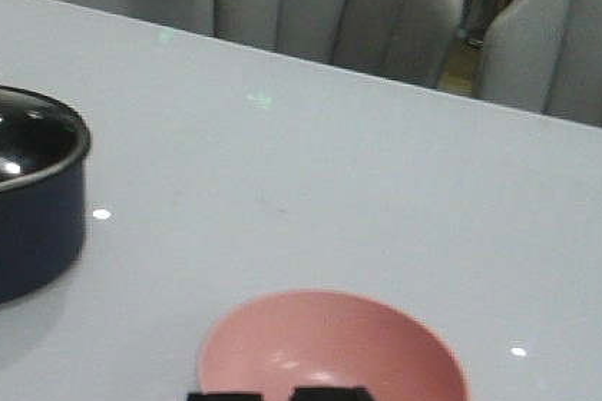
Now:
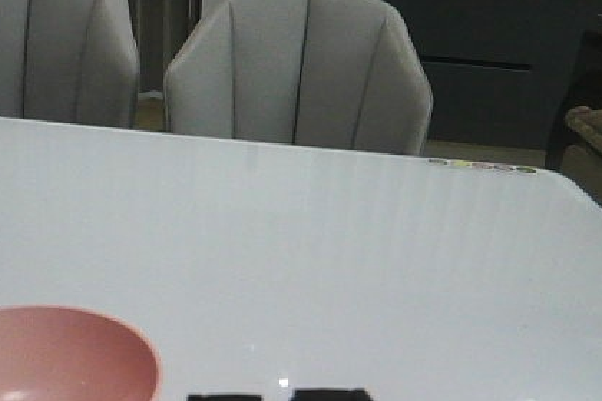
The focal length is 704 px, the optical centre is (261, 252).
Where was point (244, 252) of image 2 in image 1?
[554, 260]
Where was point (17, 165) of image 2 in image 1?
[332, 120]
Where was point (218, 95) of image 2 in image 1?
[541, 57]
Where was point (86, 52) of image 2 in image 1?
out of view
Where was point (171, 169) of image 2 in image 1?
[483, 146]
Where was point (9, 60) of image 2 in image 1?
out of view
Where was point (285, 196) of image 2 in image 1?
out of view
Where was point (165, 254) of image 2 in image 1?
[468, 245]
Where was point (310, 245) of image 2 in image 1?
out of view
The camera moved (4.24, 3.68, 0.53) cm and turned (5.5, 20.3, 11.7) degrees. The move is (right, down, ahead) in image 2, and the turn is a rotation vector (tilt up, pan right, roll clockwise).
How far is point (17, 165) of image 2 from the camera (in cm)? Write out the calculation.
Match in image 1: (332, 120)
Lens distortion: small
With the camera's turn undone = (332, 120) rotated by (-5.5, -20.3, -11.7) degrees = (58, 200)
Parallax in x = 58 - 17 = 41 px
Pixels from centre = 58 - 261 = -203 px
Depth = (focal length * move right - pixels from centre * move ahead) / parallax = (704 * 4.24 - (-203) * 0.53) / 41 = (2984.96 - (-107.59)) / 41 = 3092.55 / 41 = 75.4 cm
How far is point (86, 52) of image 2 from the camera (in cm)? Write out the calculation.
Match in image 1: out of view, so can't triangulate
Estimated depth ~ 132.6 cm
